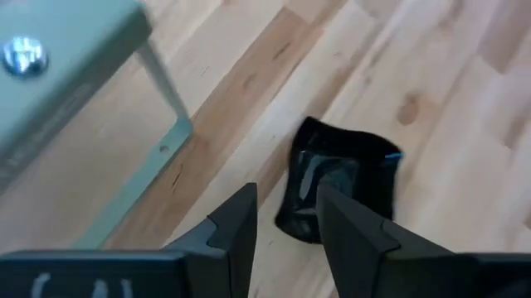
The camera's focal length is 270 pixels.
Q: Between the plate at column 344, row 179 and the pale green perforated board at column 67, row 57, which sits closer to the tool tip?
A: It would be the pale green perforated board.
